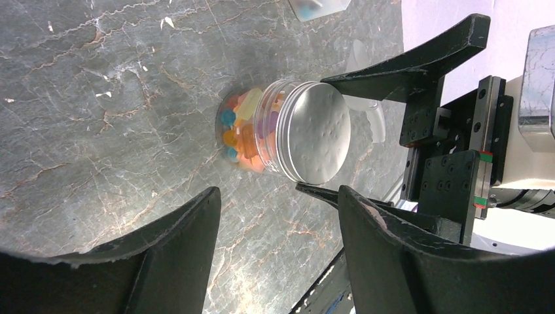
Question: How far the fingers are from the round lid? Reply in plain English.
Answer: About 81 millimetres from the round lid.

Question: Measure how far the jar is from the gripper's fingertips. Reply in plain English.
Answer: It measures 68 millimetres.

